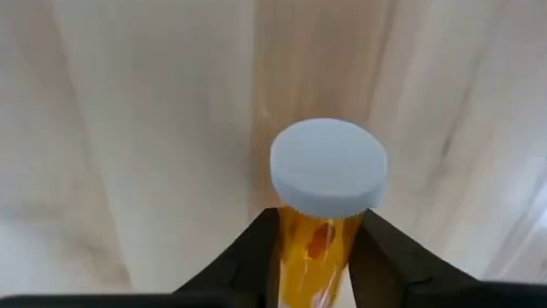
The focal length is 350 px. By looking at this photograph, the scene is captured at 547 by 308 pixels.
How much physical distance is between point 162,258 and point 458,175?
0.385 feet

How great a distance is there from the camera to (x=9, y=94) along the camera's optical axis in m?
0.09

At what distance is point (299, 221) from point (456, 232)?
0.10 meters

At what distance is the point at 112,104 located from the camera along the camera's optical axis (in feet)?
0.30

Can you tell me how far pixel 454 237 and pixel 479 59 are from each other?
0.09 m

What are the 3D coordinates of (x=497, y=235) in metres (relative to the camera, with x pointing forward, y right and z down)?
(0.161, 0.105, 0.038)

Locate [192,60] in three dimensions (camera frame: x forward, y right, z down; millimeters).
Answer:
(90, -21, -24)

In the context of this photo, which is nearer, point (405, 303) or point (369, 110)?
point (405, 303)

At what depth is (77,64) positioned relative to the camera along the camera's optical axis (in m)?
0.09

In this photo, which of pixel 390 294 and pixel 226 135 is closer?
pixel 390 294

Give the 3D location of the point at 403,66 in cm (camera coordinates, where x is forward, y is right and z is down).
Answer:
(10.1, 3.8, -2.5)

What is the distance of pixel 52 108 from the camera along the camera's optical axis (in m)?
0.09

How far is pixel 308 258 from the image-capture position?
88 millimetres

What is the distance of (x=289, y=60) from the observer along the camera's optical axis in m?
0.09

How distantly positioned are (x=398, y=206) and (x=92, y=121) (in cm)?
11.1

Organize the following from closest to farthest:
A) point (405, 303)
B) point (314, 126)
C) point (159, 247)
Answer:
point (405, 303), point (314, 126), point (159, 247)

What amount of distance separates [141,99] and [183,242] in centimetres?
5.9

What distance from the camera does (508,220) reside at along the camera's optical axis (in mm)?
156

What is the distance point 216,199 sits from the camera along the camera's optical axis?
4.67 inches

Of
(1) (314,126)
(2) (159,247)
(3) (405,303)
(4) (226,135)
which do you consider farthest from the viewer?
(2) (159,247)

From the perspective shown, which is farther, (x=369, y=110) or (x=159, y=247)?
(x=159, y=247)

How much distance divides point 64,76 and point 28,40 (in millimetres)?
10

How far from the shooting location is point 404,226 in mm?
145
